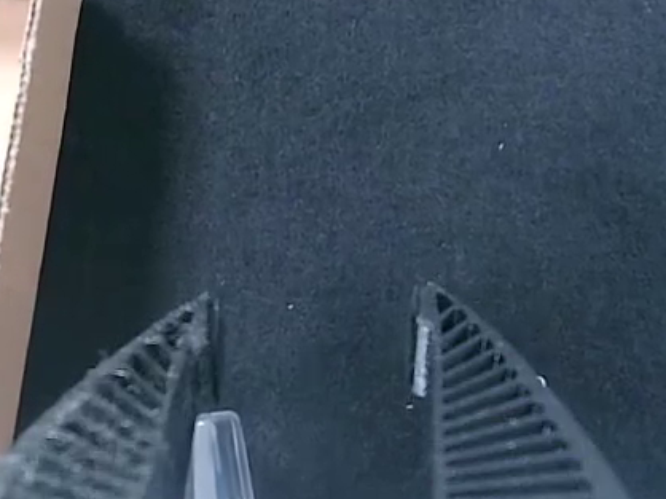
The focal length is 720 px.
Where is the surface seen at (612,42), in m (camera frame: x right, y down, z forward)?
(0.085, -0.063, 0.225)

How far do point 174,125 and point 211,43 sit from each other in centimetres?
2.7

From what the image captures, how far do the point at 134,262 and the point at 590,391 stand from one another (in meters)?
0.12

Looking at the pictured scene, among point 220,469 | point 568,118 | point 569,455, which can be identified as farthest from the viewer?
point 568,118

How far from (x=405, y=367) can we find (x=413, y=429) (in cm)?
1.5

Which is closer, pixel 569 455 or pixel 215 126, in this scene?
pixel 569 455

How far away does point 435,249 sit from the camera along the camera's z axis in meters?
0.20

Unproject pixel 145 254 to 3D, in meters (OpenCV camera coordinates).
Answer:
(-0.048, 0.001, 0.183)

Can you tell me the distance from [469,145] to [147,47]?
3.74 inches

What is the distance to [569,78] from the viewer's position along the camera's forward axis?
0.22 meters

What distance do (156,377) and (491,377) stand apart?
5.2 cm

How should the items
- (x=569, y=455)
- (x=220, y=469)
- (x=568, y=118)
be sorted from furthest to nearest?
(x=568, y=118), (x=220, y=469), (x=569, y=455)

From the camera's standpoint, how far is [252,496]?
0.17 m

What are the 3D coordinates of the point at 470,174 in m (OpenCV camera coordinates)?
(0.039, -0.021, 0.205)

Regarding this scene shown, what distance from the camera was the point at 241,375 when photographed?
0.18 meters

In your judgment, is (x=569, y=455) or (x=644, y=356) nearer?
(x=569, y=455)

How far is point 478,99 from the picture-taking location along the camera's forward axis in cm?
21.2

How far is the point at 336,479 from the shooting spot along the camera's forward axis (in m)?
0.18

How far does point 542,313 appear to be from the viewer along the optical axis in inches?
7.82

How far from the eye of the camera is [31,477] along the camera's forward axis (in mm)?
91

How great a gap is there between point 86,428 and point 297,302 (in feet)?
0.30

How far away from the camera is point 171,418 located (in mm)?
105
